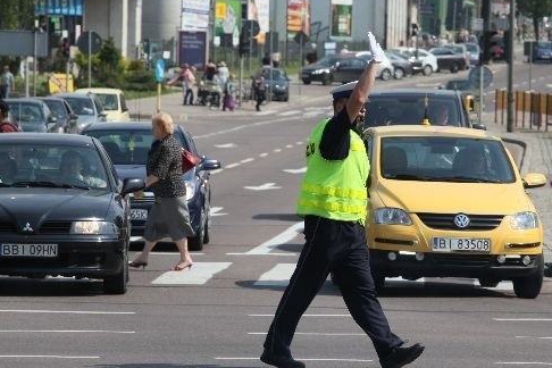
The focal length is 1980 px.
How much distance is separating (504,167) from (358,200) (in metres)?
6.95

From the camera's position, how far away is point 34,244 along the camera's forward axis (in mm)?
15994

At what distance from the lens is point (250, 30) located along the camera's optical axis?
236 feet

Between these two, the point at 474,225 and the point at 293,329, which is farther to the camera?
the point at 474,225

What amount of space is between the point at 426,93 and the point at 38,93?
147ft

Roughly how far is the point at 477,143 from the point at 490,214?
1605 mm

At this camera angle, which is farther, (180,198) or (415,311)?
(180,198)

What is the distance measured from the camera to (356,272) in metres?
11.3

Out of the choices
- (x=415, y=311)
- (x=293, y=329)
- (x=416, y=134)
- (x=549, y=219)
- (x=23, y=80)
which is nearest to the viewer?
(x=293, y=329)

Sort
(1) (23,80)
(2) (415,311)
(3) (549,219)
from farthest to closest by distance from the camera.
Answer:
(1) (23,80) → (3) (549,219) → (2) (415,311)

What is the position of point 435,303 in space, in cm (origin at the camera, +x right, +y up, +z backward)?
(133, -100, -1643)

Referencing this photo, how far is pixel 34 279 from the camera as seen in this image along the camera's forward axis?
1814 cm

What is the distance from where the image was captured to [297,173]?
1590 inches

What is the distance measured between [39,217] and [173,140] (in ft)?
11.0

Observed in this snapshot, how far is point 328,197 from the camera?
36.8 ft

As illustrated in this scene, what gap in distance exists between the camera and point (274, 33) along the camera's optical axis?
249 ft

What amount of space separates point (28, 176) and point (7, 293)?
1322 mm

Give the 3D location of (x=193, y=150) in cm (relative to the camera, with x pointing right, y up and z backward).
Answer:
(-98, 40, -2360)

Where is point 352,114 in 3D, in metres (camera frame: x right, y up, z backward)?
(0.42, 0.38, -10.87)

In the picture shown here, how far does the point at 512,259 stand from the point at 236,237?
25.2 feet

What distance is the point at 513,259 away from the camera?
664 inches

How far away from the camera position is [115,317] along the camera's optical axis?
14.5 meters

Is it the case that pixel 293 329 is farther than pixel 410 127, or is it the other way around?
pixel 410 127
